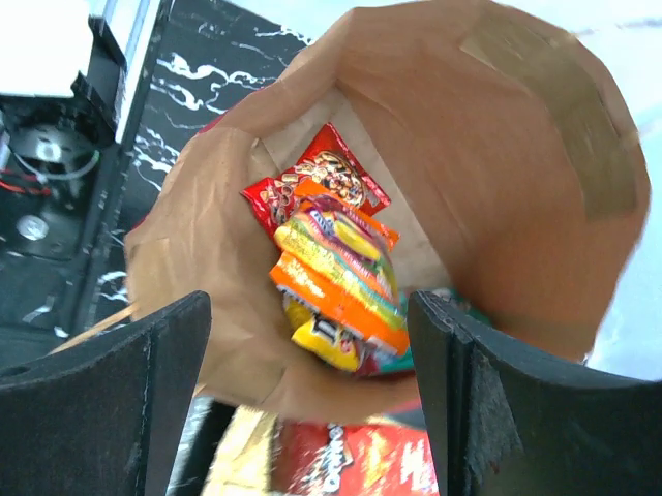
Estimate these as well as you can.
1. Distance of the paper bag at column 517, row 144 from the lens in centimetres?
Depth: 29.7 cm.
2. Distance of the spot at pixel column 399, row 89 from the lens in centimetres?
Depth: 36.5 cm.
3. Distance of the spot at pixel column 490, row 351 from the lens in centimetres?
Depth: 8.7 cm.
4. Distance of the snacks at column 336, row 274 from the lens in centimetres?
Depth: 33.0 cm.
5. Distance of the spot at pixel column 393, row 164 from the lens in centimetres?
Depth: 45.2 cm.
